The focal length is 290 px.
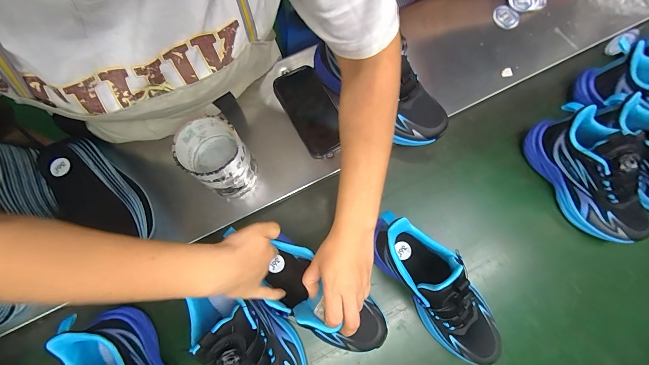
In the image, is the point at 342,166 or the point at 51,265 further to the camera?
the point at 342,166

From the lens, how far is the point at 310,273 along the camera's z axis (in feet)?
1.16

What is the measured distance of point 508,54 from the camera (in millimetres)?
553

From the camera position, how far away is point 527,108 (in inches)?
21.66

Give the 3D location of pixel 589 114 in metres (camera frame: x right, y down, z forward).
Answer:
(0.392, -0.101, 0.434)

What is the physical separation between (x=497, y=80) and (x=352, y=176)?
0.40 metres

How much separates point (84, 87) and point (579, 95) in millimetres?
699

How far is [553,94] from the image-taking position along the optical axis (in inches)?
21.92

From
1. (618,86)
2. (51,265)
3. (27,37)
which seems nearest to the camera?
(27,37)

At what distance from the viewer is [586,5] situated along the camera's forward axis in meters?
0.59

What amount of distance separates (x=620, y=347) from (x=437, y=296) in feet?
1.15

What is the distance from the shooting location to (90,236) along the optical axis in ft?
0.76

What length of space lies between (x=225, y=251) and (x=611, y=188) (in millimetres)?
540

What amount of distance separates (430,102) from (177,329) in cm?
53.9

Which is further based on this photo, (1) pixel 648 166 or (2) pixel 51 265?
(1) pixel 648 166

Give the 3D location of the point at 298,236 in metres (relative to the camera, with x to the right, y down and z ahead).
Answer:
(-0.041, 0.086, 0.471)

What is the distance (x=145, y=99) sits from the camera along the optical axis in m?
0.25

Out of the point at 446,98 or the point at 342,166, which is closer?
the point at 342,166

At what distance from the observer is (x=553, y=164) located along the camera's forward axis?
47.6cm

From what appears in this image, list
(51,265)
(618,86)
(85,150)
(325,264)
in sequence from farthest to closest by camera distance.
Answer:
(618,86) → (85,150) → (325,264) → (51,265)

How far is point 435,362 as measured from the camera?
437 millimetres

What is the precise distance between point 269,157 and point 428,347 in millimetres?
440

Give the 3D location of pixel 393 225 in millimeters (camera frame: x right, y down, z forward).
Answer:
(90, 56, 380)
